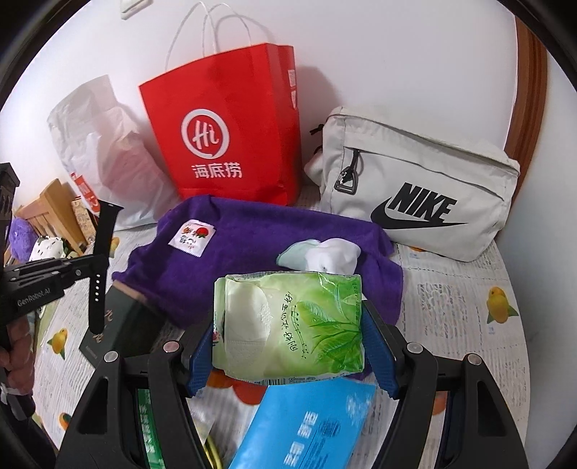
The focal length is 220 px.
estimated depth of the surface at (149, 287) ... 0.28 m.
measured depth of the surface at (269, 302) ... 0.10 m.
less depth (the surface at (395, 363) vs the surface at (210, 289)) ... The surface at (395, 363).
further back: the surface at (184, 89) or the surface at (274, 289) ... The surface at (184, 89).
